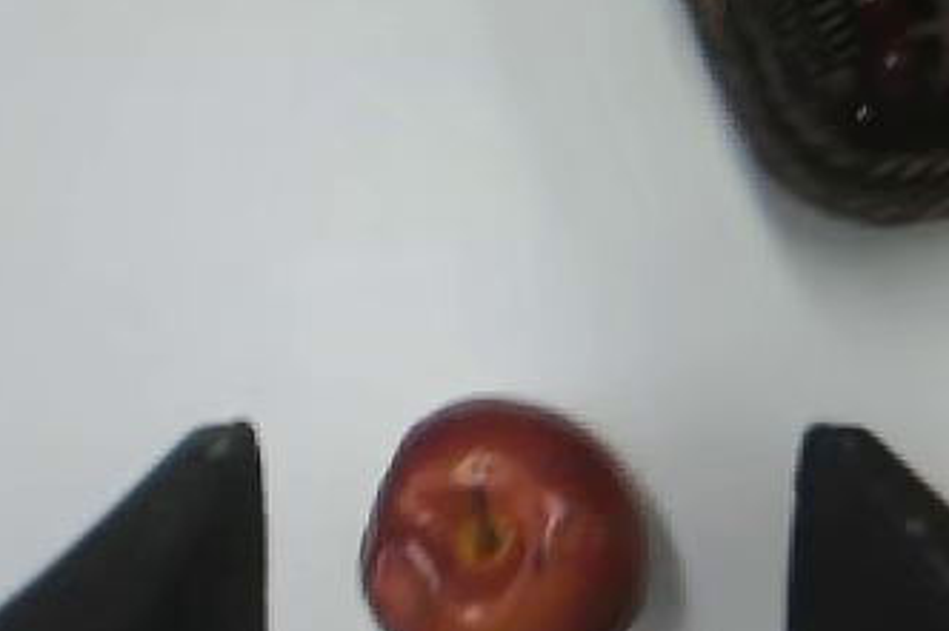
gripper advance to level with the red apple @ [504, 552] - 17 centimetres
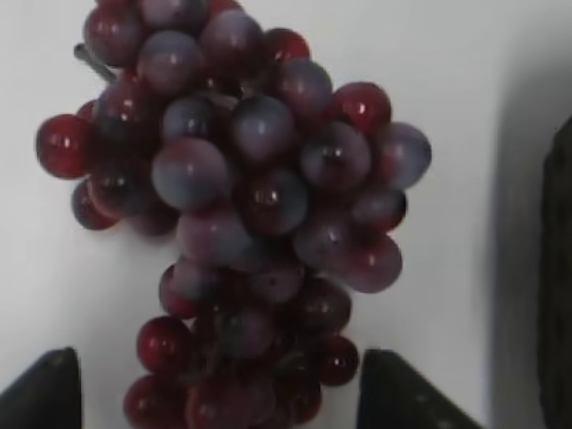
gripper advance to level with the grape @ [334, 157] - 8 centimetres
